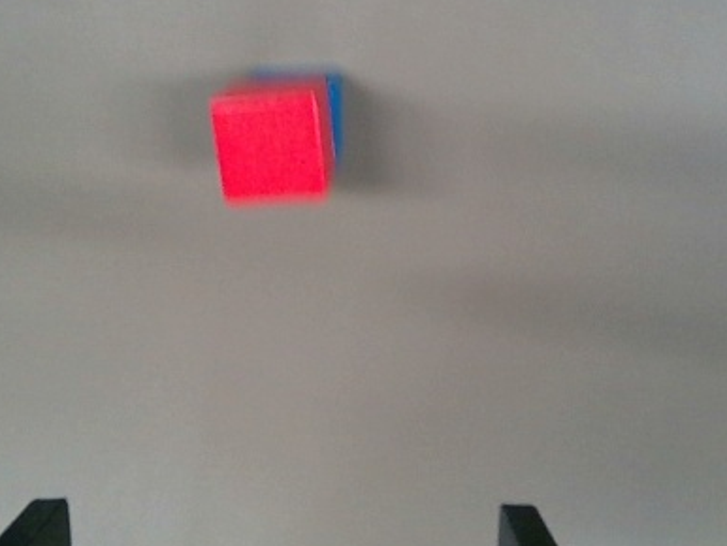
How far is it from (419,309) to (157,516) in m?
0.261

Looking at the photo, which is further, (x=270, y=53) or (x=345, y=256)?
(x=345, y=256)

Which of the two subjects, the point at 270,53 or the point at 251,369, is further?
the point at 251,369

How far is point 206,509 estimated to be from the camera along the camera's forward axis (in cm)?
54.0

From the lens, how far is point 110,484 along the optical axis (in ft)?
1.756

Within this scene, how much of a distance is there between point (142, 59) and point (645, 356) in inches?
14.16

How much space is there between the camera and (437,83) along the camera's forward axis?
411mm

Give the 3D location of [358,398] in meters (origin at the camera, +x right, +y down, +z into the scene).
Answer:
(-0.003, 0.084, 0.495)

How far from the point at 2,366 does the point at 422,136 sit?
12.93 inches

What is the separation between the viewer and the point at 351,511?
1.753 ft

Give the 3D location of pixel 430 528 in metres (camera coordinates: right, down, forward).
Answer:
(0.049, 0.186, 0.537)

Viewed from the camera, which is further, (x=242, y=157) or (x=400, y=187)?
(x=400, y=187)

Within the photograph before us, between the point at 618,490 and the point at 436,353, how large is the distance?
169 mm

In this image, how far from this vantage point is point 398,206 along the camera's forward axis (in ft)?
1.444

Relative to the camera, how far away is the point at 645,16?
39.2 centimetres

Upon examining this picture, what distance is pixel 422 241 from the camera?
1.471 feet

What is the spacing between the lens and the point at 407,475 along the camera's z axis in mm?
519

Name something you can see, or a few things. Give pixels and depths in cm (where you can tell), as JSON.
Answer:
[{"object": "blue cube", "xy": [334, 89]}, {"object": "red block", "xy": [274, 142], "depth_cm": 33.6}]
